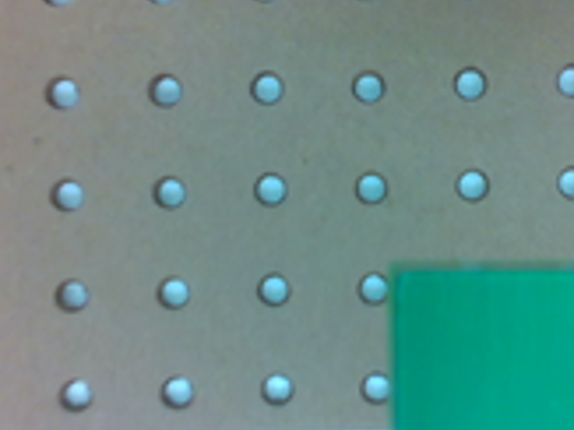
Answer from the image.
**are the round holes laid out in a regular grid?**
Yes, they're in evenly spaced rows and columns.

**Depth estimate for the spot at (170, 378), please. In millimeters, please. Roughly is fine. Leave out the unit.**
266

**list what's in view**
perforated board, green rectangular object

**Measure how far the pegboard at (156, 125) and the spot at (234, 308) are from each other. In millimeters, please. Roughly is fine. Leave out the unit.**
48

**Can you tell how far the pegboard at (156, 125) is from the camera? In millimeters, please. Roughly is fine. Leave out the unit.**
264

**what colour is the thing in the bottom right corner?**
It's green.

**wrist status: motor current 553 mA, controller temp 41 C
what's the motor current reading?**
553 mA

